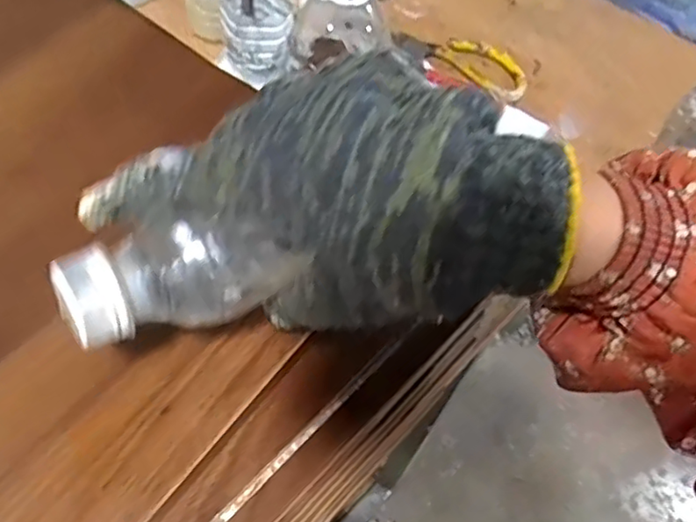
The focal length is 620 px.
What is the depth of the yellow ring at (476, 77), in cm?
64.3
